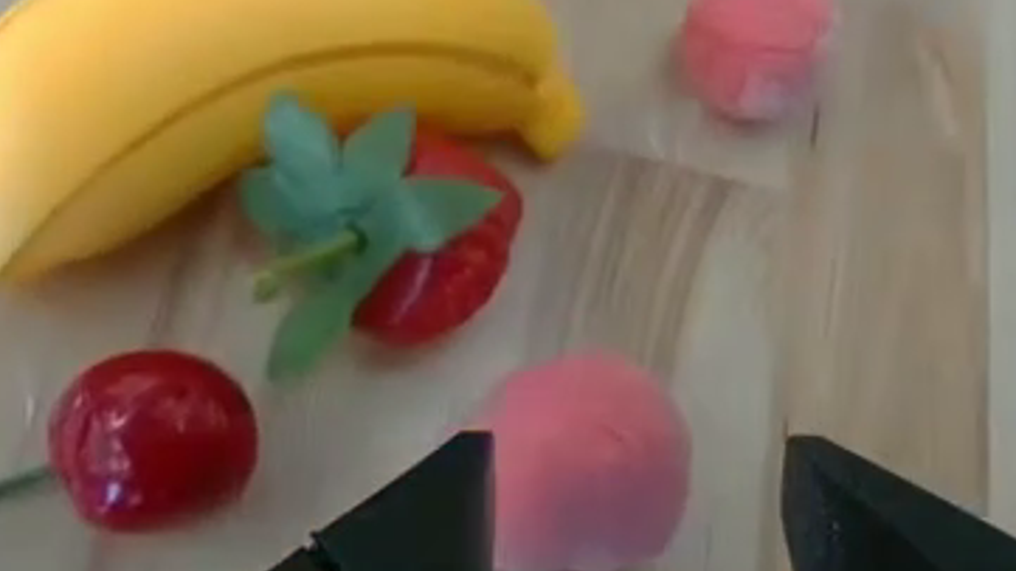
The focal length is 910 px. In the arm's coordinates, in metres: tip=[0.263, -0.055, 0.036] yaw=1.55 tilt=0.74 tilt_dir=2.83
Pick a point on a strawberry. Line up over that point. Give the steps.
Strawberry: pixel (412, 246)
Spot straight below the gripper: (586, 500)
Offset right in the image ≈ -0.029 m
Offset up in the image ≈ 0.029 m
Image right, in the arm's axes = (cos(yaw), sin(yaw)) = (cos(1.55), sin(1.55)) = (0.021, 1.000)
Image up, in the arm's axes = (-sin(yaw), cos(yaw)) = (-1.000, 0.021)
Move = offset right · image right + offset up · image up = -0.029 · (0.021, 1.000) + 0.029 · (-1.000, 0.021) = (-0.030, -0.028) m
Target = tip + move = (0.263, -0.055) + (-0.030, -0.028) = (0.233, -0.083) m
Distance to move = √((-0.030)² + (-0.028)²) = 0.041 m
Already lined up (within 0.02 m)? 0.041 ≥ 0.02, so no
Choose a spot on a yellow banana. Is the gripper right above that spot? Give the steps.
Yellow banana: pixel (215, 37)
Spot straight below the gripper: (586, 500)
Offset right in the image ≈ -0.056 m
Offset up in the image ≈ 0.056 m
Image right, in the arm's axes = (cos(yaw), sin(yaw)) = (cos(1.55), sin(1.55)) = (0.021, 1.000)
Image up, in the arm's axes = (-sin(yaw), cos(yaw)) = (-1.000, 0.021)
Move = offset right · image right + offset up · image up = -0.056 · (0.021, 1.000) + 0.056 · (-1.000, 0.021) = (-0.057, -0.055) m
Target = tip + move = (0.263, -0.055) + (-0.057, -0.055) = (0.206, -0.110) m
Distance to move = √((-0.057)² + (-0.055)²) = 0.079 m
Lined up (within 0.02 m)? 0.079 ≥ 0.02, so no
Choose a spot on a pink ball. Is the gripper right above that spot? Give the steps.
Pink ball: pixel (586, 459)
Spot straight below the gripper: (586, 500)
Offset right in the image ≈ 0.000 m
Offset up in the image ≈ 0.005 m
Image right, in the arm's axes = (cos(yaw), sin(yaw)) = (cos(1.55), sin(1.55)) = (0.021, 1.000)
Image up, in the arm's axes = (-sin(yaw), cos(yaw)) = (-1.000, 0.021)
Move = offset right · image right + offset up · image up = 0.000 · (0.021, 1.000) + 0.005 · (-1.000, 0.021) = (-0.005, 0.000) m
Target = tip + move = (0.263, -0.055) + (-0.005, 0.000) = (0.258, -0.055) m
Distance to move = √((-0.005)² + 0.000²) = 0.005 m
Lined up (within 0.02 m)? 0.005 < 0.02, so yes
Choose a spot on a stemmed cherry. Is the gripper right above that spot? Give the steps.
Stemmed cherry: pixel (156, 437)
Spot straight below the gripper: (586, 500)
Offset right in the image ≈ -0.058 m
Offset up in the image ≈ 0.005 m
Image right, in the arm's axes = (cos(yaw), sin(yaw)) = (cos(1.55), sin(1.55)) = (0.021, 1.000)
Image up, in the arm's axes = (-sin(yaw), cos(yaw)) = (-1.000, 0.021)
Move = offset right · image right + offset up · image up = -0.058 · (0.021, 1.000) + 0.005 · (-1.000, 0.021) = (-0.006, -0.058) m
Target = tip + move = (0.263, -0.055) + (-0.006, -0.058) = (0.257, -0.113) m
Distance to move = √((-0.006)² + (-0.058)²) = 0.058 m
Lined up (within 0.02 m)? 0.058 ≥ 0.02, so no
